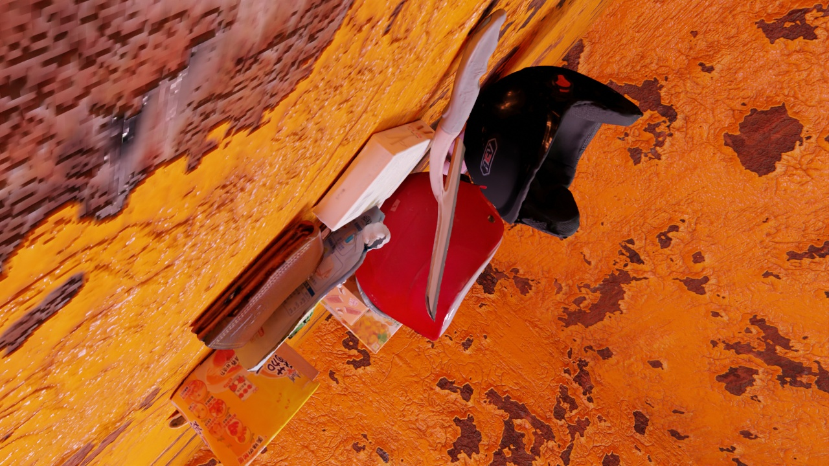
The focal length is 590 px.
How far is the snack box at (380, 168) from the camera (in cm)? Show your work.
Endpoints: (420, 120), (332, 231)
Actual size ≈ 12.7 cm
Size in the image = √((420 − 332)² + (231 − 120)²) = 142 px
Distance from the camera = focal length × actual size / size in the image = 590 × 12.7 / 142 = 52.8 cm
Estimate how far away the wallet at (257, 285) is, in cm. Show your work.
Endpoints: (320, 230), (206, 346)
Actual size ≈ 13.4 cm
Size in the image = √((320 − 206)² + (346 − 230)²) = 163 px
Distance from the camera = focal length × actual size / size in the image = 590 × 13.4 / 163 = 48.5 cm
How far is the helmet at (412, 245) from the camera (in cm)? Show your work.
Endpoints: (468, 182), (384, 314)
Actual size ≈ 20.6 cm
Size in the image = √((468 − 384)² + (314 − 182)²) = 156 px
Distance from the camera = focal length × actual size / size in the image = 590 × 20.6 / 156 = 77.9 cm
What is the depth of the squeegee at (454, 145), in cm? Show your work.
Endpoints: (500, 9), (429, 313)
Actual size ≈ 28.3 cm
Size in the image = √((500 − 429)² + (313 − 9)²) = 312 px
Distance from the camera = focal length × actual size / size in the image = 590 × 28.3 / 312 = 53.5 cm
